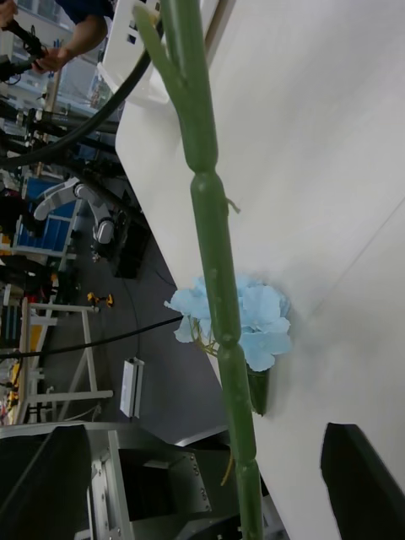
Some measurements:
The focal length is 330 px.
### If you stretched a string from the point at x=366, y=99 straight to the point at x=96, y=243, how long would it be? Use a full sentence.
The distance from the point at x=366, y=99 to the point at x=96, y=243 is 2.780 m.

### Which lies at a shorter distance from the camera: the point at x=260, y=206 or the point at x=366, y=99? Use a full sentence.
In this photo, of the point at x=260, y=206 and the point at x=366, y=99, the one closer to the camera is the point at x=366, y=99.

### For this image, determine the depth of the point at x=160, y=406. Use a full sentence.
The point at x=160, y=406 has a depth from the camera of 2.125 m.

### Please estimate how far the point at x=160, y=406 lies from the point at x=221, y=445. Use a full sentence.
Measured in 3D, the distance from the point at x=160, y=406 to the point at x=221, y=445 is 1.615 m.

